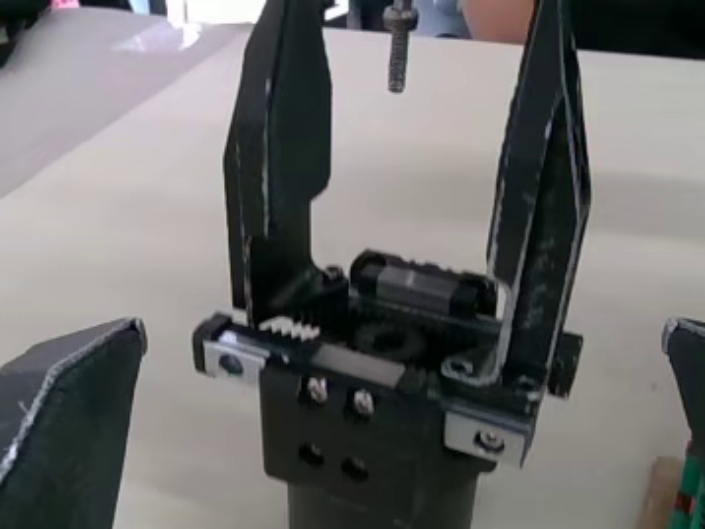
camera range to pixel (276, 203) - 159mm
farthest of pixel (654, 496) and pixel (396, 362) - pixel (654, 496)
camera-to-pixel (215, 372) distance - 173mm
pixel (276, 95) vs pixel (144, 502) nearer - pixel (276, 95)
pixel (341, 402) distance to camera - 150mm
pixel (396, 362) → pixel (144, 502) length - 91mm
